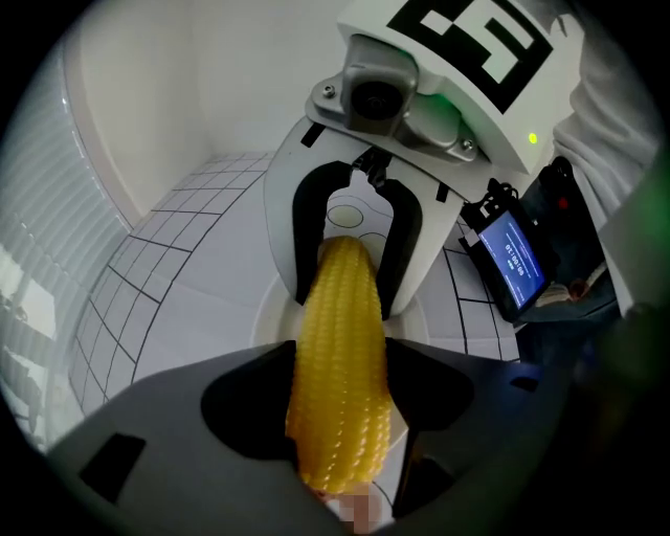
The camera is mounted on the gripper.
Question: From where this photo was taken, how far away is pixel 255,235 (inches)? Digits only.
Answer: 6.5

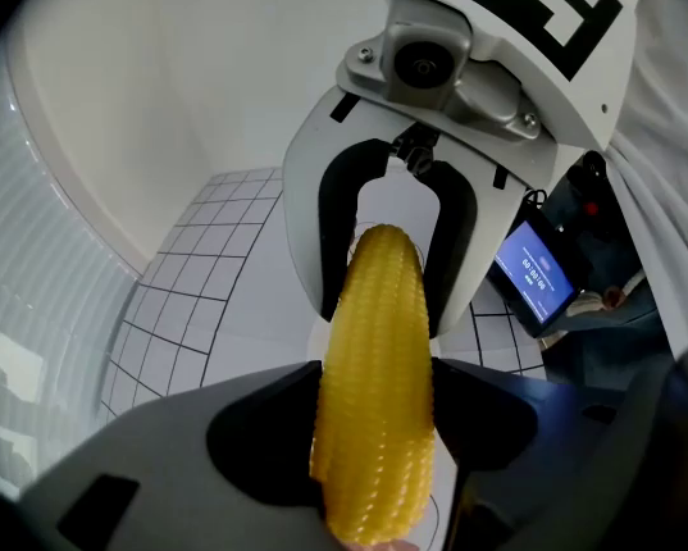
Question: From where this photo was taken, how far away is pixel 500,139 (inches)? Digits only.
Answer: 2.1

